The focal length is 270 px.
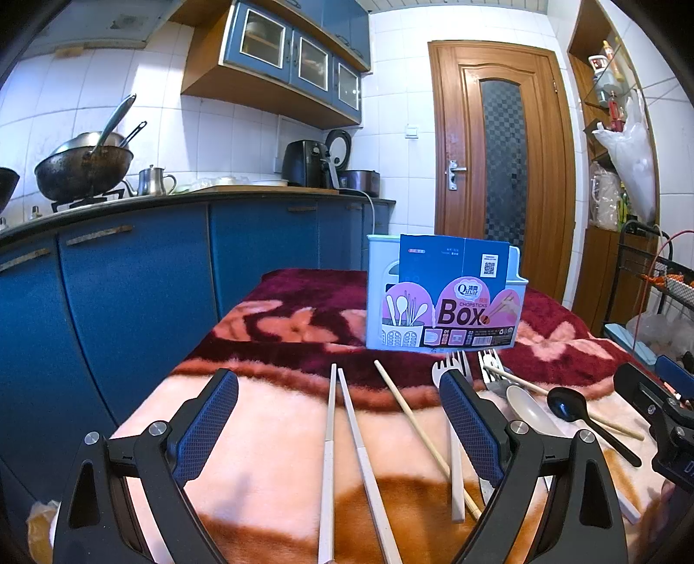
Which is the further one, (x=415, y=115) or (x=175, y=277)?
(x=415, y=115)

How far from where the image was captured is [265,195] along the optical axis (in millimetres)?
710

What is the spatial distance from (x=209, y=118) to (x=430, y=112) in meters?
1.234

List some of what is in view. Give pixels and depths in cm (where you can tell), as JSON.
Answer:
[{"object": "wok", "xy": [83, 169]}, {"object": "white fork", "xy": [453, 434]}, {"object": "beige spoon", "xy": [531, 410], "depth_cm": 14.8}, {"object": "pale plastic utensil holder", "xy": [447, 295], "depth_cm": 24.9}, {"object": "wooden chopstick", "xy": [417, 430], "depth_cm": 16.4}]

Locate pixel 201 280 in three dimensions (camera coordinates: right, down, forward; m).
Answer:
(-0.344, -0.042, 0.596)

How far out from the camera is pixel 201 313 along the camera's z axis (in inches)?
24.14

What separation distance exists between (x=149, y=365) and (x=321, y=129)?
175.3 centimetres

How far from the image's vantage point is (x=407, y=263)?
25.2 cm

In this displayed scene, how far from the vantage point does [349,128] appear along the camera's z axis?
5.078 ft

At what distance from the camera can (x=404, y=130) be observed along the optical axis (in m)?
1.391

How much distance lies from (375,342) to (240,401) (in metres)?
0.152

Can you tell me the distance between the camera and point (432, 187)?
142.9 cm

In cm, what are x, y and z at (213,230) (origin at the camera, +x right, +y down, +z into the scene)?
(-31.7, -16.6, 59.8)

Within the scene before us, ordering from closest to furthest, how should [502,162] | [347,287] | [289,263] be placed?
[347,287]
[289,263]
[502,162]

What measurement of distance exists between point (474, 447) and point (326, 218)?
1023 millimetres

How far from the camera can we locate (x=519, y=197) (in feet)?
3.863

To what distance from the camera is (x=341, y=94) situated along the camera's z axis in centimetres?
123.4

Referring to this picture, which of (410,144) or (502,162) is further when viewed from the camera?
(410,144)
